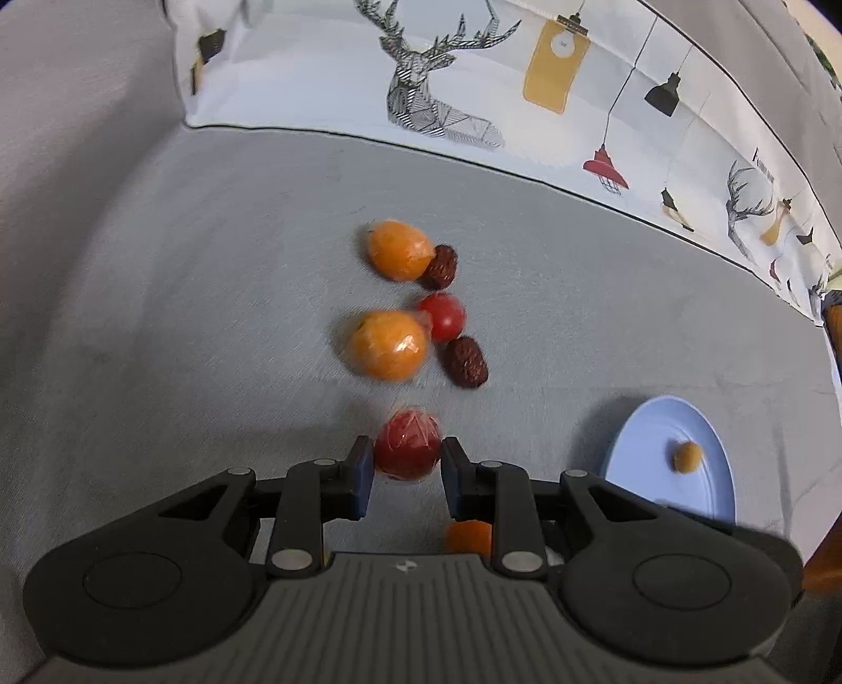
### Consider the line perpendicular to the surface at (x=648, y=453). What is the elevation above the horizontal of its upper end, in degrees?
85°

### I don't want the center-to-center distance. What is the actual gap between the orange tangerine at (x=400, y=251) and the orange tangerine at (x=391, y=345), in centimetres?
3.8cm

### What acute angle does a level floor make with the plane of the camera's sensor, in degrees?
30°

